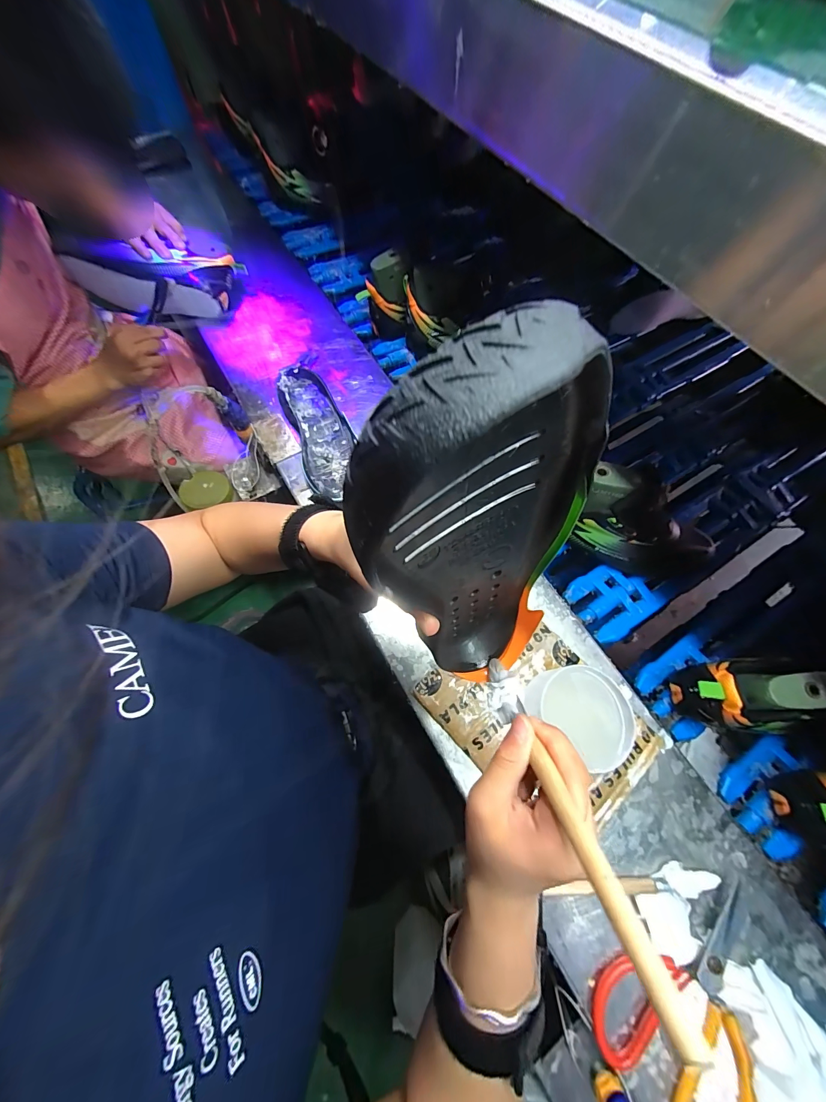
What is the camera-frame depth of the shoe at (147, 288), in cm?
59.7
